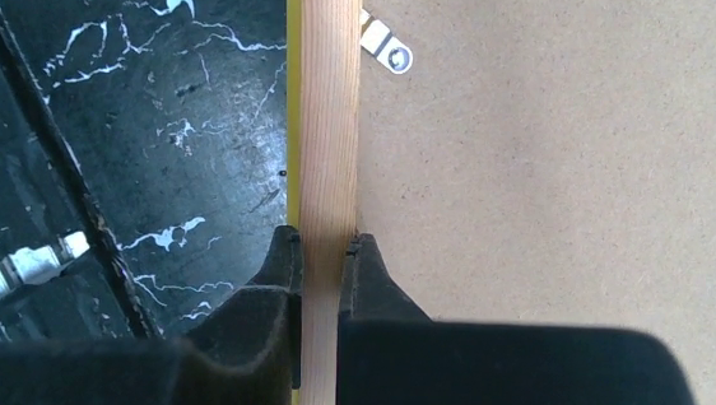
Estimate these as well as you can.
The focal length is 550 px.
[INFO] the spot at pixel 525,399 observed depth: 1.2 in
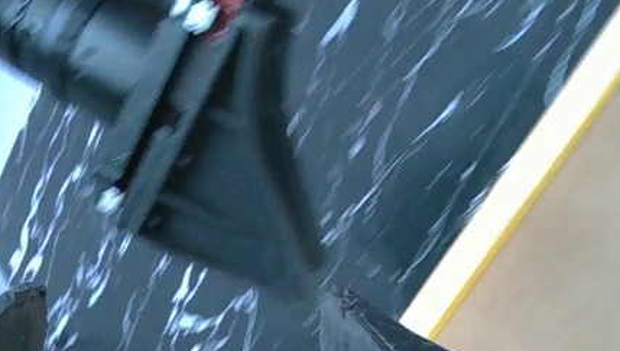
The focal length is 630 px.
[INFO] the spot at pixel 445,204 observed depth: 12.4 in
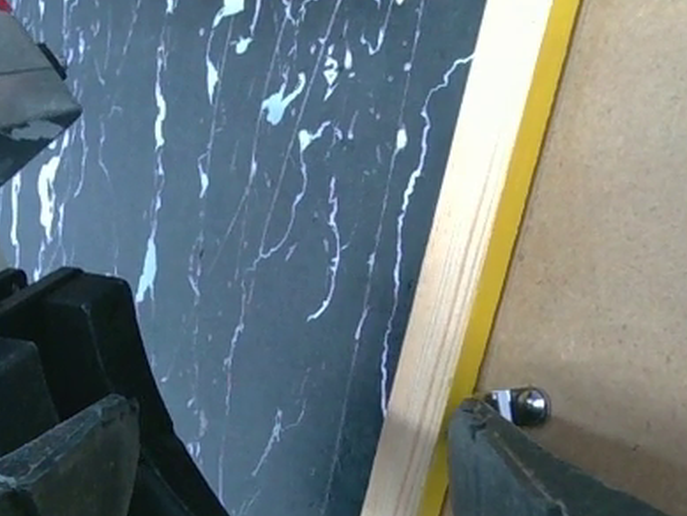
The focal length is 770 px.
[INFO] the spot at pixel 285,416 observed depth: 8.7 in
